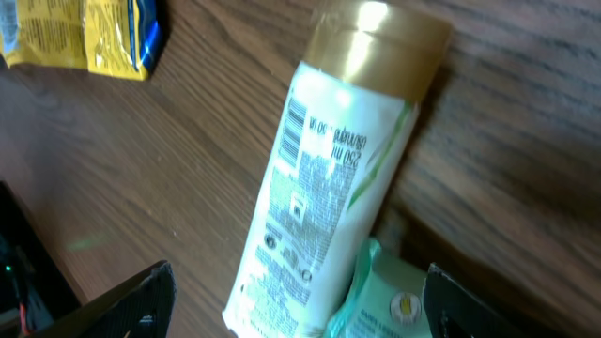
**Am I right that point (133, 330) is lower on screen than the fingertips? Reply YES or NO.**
YES

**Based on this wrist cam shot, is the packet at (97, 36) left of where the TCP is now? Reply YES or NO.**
YES

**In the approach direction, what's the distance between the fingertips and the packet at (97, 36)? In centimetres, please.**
17.3

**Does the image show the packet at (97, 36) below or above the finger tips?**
above

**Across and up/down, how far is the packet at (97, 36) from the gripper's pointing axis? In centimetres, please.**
15.1 to the left; 6.7 up

